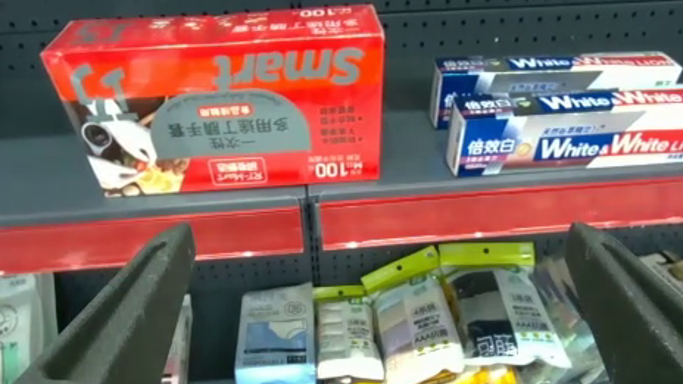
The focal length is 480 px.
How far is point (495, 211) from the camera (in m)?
0.417
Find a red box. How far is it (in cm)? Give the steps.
Pixel: (221, 102)
Opposite edges: (66, 110), (379, 93)
Apparent size = √((379 - 66)² + (110 - 93)²) = 313 px
Real size ≈ 23.2 cm
Depth = focal length · real size / apparent size = 480 · 23.2 / 313 = 35.6 cm
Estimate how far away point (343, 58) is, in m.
0.342
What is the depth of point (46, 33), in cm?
56.4
